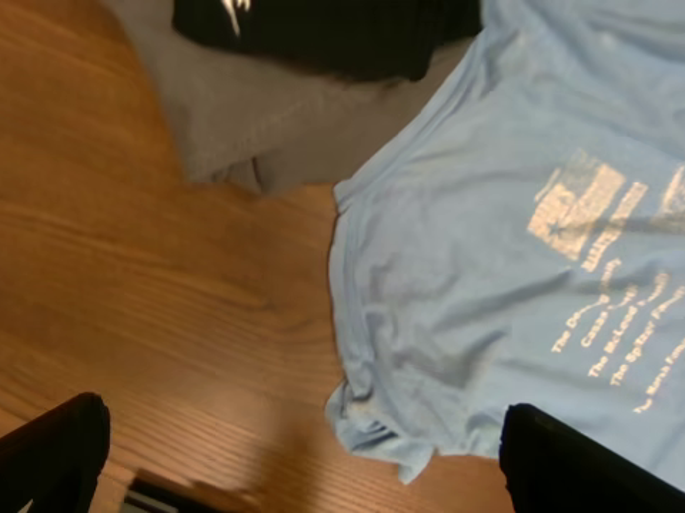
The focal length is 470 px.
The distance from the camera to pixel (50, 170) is 39.8 centimetres.
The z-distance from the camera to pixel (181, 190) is 40.4 centimetres.
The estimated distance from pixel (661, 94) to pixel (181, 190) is 42.4 centimetres.
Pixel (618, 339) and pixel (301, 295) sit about 28.4 centimetres from each other.
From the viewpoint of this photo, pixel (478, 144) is 41.2 centimetres away.
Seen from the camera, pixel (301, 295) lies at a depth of 41.5 centimetres.
